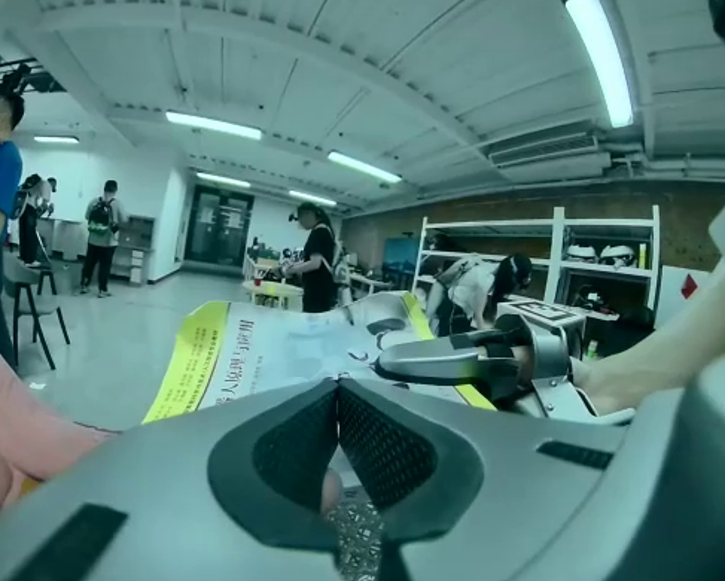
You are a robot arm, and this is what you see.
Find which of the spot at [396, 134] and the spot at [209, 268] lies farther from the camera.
The spot at [209, 268].
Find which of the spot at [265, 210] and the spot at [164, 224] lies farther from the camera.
The spot at [265, 210].
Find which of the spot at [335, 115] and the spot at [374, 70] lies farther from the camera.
The spot at [335, 115].
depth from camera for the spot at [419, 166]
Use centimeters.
Roughly 340 cm.
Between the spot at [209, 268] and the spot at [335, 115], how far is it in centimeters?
Roughly 455 cm.
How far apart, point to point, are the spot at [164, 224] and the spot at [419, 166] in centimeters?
Roughly 501 cm.
